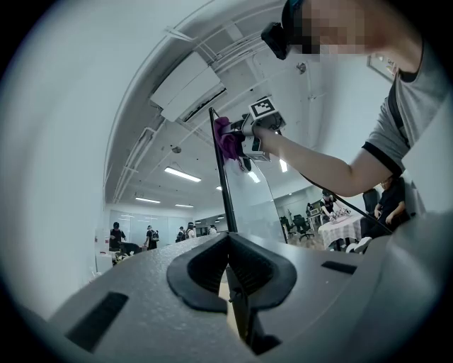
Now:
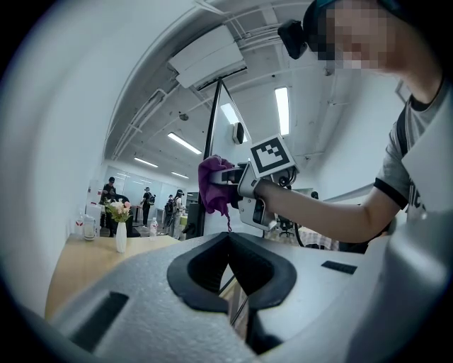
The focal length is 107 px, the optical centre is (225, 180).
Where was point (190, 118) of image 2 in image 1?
[183, 149]
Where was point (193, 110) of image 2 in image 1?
[184, 141]
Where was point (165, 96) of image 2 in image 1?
[154, 134]
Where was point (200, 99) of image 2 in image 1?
[189, 129]
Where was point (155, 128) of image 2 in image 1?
[150, 166]
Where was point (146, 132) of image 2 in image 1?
[143, 171]
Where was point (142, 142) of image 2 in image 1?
[140, 181]
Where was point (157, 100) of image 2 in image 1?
[147, 138]
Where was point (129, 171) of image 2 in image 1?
[132, 212]
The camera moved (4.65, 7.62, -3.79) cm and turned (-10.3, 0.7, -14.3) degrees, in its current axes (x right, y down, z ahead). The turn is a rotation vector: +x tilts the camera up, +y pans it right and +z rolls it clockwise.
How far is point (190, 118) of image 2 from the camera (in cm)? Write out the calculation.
Match in image 1: (183, 149)
Lens distortion: too large to triangulate
Depth ≈ 279.3 cm
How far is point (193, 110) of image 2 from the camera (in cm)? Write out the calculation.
Match in image 1: (184, 141)
Lens distortion: too large to triangulate
Depth ≈ 249.4 cm
